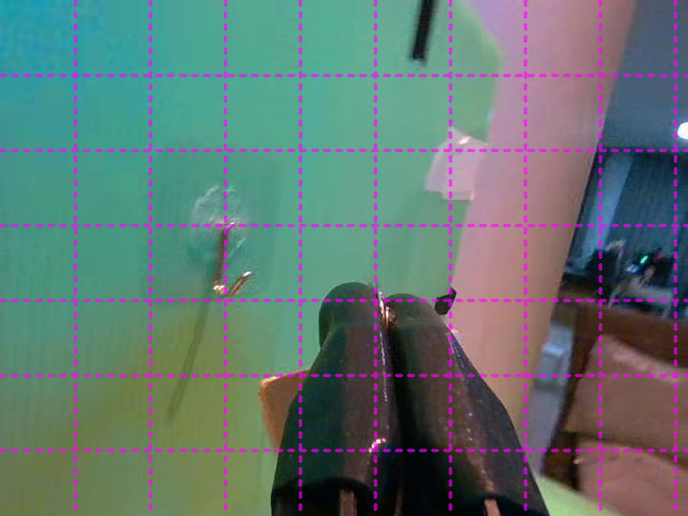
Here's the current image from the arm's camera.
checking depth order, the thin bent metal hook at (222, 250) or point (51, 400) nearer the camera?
point (51, 400)
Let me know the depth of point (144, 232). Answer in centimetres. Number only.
11.3
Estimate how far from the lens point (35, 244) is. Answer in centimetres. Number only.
9.5
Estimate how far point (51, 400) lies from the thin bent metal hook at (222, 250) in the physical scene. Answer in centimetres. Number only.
5.8
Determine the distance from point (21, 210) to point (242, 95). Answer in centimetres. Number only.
6.2
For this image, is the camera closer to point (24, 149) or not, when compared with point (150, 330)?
Yes.
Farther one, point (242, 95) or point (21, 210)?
point (242, 95)
